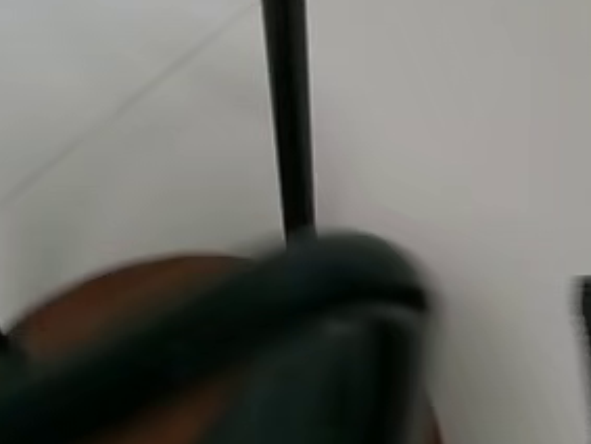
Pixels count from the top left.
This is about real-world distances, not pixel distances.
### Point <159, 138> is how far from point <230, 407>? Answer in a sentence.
The Euclidean distance from point <230, 407> to point <159, 138> measures 162 millimetres.

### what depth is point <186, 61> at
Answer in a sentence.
The range from the camera to point <186, 61> is 244 millimetres.

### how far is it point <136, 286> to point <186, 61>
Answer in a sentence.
The distance of point <136, 286> from point <186, 61> is about 82 millimetres.

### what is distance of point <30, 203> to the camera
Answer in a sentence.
From the viewpoint of this photo, point <30, 203> is 216 millimetres away.

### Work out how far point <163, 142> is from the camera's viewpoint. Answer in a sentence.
The estimated depth of point <163, 142> from the camera is 225 millimetres.

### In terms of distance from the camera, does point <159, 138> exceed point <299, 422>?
yes

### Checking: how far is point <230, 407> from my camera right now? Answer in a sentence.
The distance between the camera and point <230, 407> comes out to 72 millimetres.

